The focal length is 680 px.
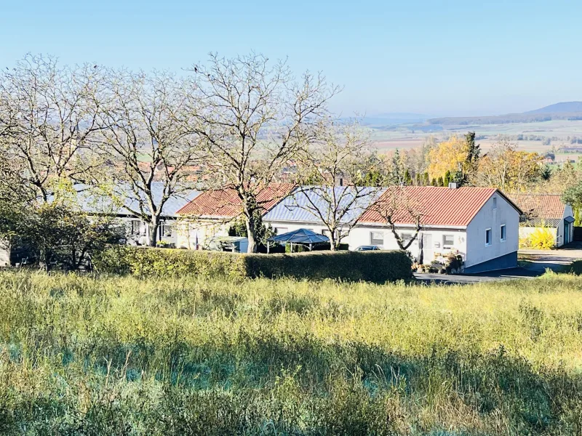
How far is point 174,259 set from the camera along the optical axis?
22.9 metres

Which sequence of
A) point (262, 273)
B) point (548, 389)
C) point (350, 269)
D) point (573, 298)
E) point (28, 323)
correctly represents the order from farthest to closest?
point (350, 269) > point (262, 273) > point (573, 298) > point (28, 323) > point (548, 389)

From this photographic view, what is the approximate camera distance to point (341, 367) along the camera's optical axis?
601cm

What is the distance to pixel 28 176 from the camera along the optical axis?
28.2 m

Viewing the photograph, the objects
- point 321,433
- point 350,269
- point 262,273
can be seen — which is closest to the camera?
point 321,433

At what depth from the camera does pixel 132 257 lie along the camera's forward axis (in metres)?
23.2

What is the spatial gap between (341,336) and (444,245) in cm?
3665

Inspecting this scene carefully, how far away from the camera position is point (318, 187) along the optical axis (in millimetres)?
36188

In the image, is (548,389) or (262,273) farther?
(262,273)

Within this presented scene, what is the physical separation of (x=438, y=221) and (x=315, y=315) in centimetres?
3487

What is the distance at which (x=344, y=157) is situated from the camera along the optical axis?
114ft

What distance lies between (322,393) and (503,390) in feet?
5.09

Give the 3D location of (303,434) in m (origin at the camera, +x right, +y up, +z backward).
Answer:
(0.08, -1.36, -4.32)

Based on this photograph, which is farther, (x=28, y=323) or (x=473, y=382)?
(x=28, y=323)

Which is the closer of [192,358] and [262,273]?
[192,358]

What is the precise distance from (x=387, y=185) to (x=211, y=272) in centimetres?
2020

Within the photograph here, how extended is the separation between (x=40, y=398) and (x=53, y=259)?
18219 millimetres

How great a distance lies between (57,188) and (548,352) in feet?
60.1

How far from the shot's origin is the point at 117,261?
74.9 ft

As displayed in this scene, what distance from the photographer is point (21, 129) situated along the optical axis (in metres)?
26.7

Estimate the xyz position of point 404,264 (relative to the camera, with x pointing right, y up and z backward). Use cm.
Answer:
(509, -211, -3080)

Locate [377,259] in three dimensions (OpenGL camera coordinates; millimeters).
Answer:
(3607, -1750, -28641)

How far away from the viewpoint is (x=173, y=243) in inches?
1468
